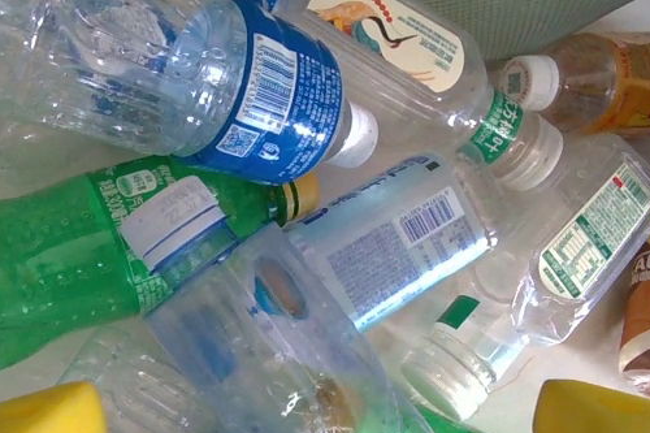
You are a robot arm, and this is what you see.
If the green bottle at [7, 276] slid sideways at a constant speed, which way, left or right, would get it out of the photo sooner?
left
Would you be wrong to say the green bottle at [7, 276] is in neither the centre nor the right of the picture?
no
